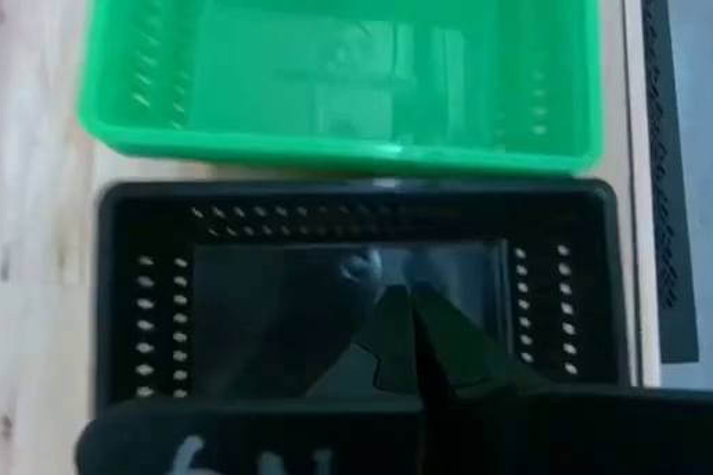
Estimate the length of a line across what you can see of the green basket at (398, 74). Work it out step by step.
Physical span ≈ 15.2 cm
Opposite edges: (86, 74), (600, 74)
Span in pixels = 600 − 86 = 514 px
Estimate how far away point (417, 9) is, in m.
0.21
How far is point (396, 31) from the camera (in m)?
0.20
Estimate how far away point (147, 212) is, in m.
0.14
